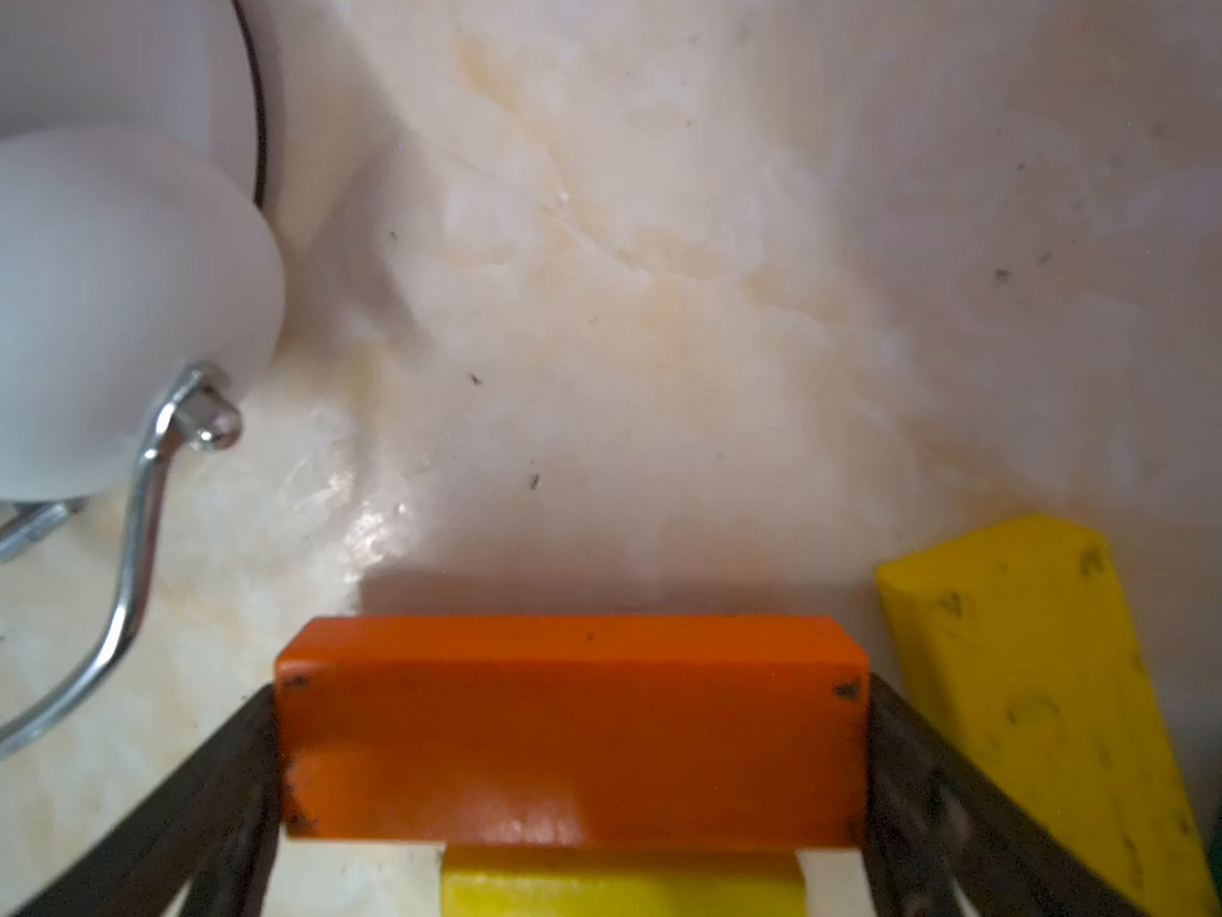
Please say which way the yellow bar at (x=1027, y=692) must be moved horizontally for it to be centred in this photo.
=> Left.
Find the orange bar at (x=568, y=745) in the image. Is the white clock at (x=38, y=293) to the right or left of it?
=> Left.
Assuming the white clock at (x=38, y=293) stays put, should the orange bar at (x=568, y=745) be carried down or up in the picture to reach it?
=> Up.
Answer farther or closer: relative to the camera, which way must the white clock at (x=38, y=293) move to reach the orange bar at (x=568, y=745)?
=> Farther.
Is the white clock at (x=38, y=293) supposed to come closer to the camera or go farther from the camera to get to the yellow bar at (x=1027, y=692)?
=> Farther.
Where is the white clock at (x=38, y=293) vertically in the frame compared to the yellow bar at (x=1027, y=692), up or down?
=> Up.
